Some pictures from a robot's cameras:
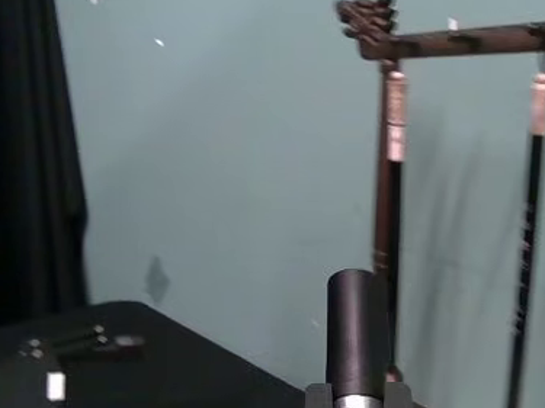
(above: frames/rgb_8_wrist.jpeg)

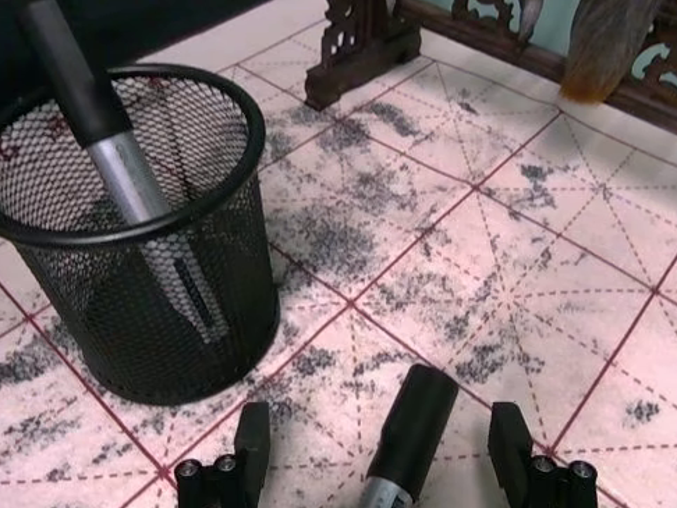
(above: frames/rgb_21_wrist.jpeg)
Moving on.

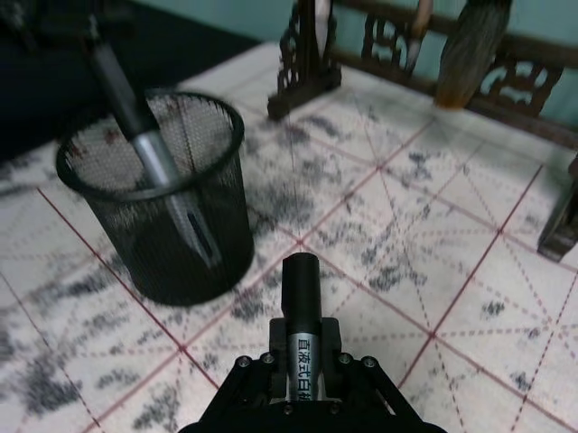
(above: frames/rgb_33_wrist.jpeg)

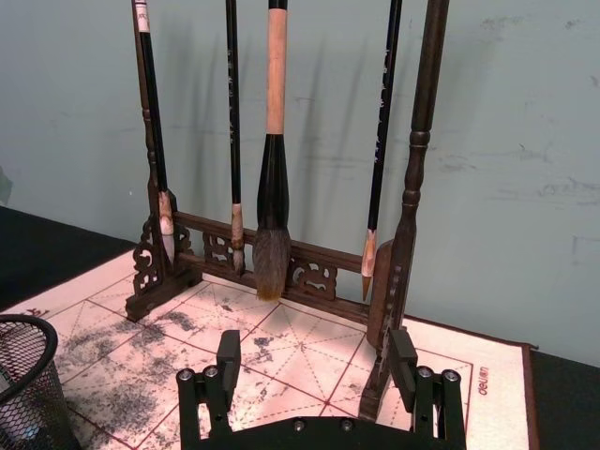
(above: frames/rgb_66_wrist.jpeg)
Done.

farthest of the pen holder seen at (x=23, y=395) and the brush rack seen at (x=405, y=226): brush rack
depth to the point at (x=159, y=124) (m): 0.335
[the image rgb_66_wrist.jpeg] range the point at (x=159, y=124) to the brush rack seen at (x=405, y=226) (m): 0.234
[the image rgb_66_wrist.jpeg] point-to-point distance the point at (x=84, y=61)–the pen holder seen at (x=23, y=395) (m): 0.472
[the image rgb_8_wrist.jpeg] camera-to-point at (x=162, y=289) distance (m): 0.833
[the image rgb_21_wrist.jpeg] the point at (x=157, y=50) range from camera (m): 0.399
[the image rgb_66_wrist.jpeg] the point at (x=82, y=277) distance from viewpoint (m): 0.460
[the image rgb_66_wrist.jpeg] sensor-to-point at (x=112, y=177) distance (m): 0.552
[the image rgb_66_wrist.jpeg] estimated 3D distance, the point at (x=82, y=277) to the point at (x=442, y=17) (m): 0.472
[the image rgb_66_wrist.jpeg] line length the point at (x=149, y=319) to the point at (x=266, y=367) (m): 0.144
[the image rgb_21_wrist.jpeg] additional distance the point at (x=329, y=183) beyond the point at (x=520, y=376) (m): 0.080
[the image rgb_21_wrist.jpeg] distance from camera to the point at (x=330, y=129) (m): 0.333
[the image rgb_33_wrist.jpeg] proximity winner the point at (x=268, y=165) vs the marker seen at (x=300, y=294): marker seen at (x=300, y=294)
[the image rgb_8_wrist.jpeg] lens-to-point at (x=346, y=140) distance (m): 0.527
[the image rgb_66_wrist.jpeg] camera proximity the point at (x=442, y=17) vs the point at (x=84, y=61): point at (x=442, y=17)
